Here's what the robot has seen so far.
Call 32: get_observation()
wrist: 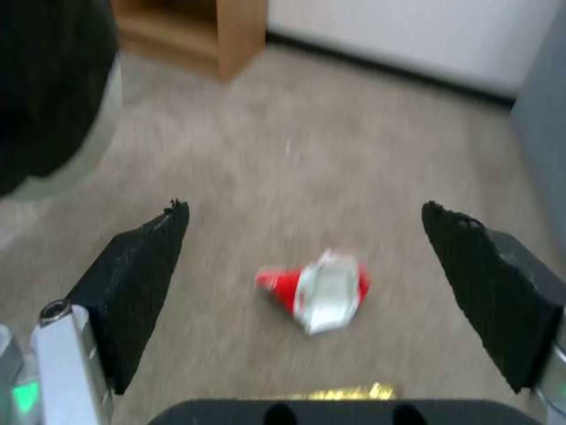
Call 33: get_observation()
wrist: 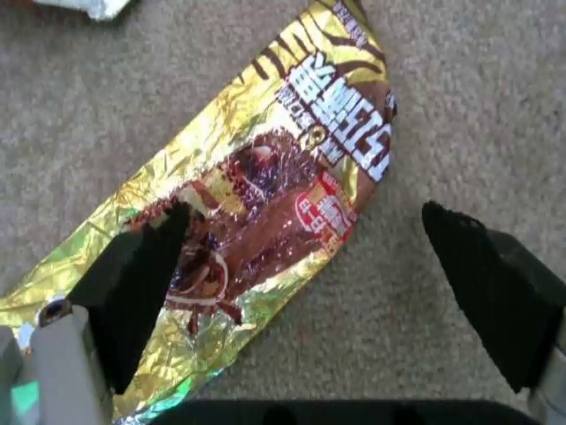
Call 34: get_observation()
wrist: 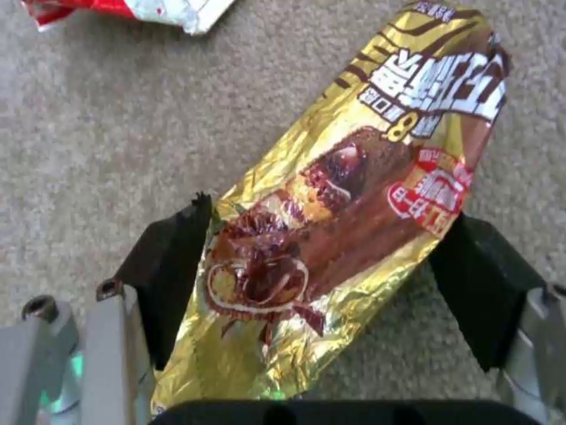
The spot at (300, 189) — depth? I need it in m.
around 0.118m
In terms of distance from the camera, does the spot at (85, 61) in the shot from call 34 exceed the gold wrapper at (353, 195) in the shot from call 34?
yep
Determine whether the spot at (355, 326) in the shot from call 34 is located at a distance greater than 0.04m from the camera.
yep
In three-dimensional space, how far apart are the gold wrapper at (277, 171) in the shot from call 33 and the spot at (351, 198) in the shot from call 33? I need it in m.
around 0.032m
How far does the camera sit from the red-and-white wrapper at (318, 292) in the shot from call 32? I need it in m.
around 0.381m
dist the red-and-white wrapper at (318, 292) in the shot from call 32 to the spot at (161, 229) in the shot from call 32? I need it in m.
around 0.307m
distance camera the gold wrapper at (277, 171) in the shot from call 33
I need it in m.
around 0.120m
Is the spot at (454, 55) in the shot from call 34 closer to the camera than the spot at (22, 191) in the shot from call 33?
yep
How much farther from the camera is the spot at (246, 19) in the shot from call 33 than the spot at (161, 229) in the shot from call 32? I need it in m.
0.041m
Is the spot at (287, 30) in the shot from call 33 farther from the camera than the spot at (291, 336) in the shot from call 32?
nope
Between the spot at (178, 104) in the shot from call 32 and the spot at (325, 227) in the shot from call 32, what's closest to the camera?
the spot at (325, 227) in the shot from call 32
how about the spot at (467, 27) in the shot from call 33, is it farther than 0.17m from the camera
nope
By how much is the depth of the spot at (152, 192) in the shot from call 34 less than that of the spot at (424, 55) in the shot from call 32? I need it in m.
0.760m
